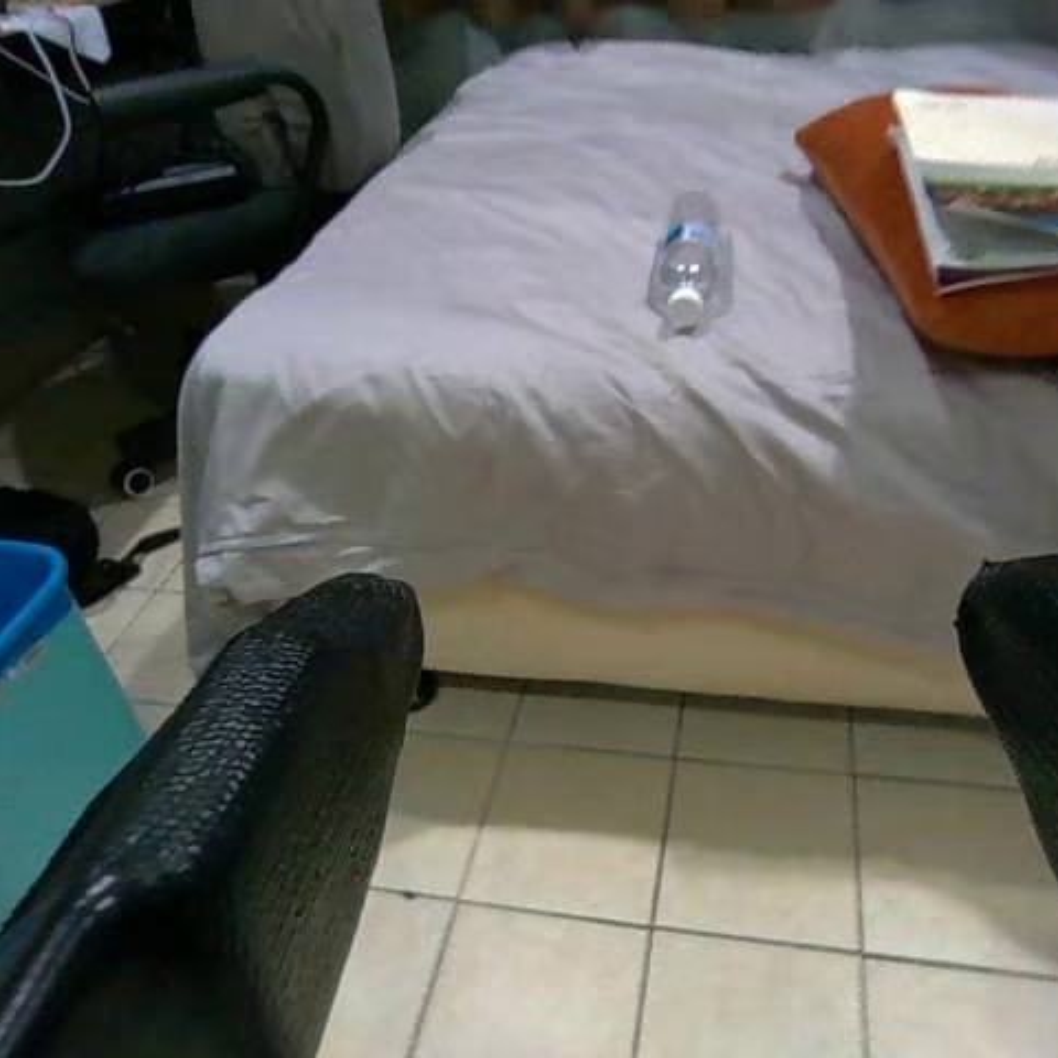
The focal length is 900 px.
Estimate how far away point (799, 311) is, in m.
0.735
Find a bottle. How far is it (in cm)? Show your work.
Pixel: (688, 292)
Edge pixels: (655, 262), (726, 262)
Span in the image = 726 - 655 = 71 px
Real span ~ 6.0 cm
Distance from the camera = focal length * real span / span in the image = 900 * 6.0 / 71 = 76.1 cm
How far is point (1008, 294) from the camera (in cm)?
58.0
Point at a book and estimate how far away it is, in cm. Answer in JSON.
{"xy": [1026, 186], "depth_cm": 62.0}
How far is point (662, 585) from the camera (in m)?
0.750
